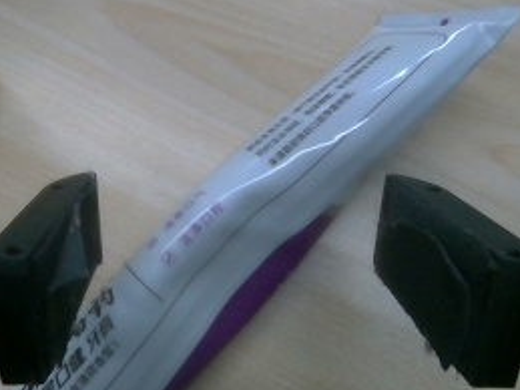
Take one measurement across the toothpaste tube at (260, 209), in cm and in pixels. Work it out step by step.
Actual span ≈ 3.2 cm
Opposite edges: (217, 169), (303, 249)
Span in the image = sqrt((303 - 217)^2 + (249 - 169)^2) = 117 px
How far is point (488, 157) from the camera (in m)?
0.135
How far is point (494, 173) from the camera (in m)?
0.133
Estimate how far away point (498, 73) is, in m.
0.143
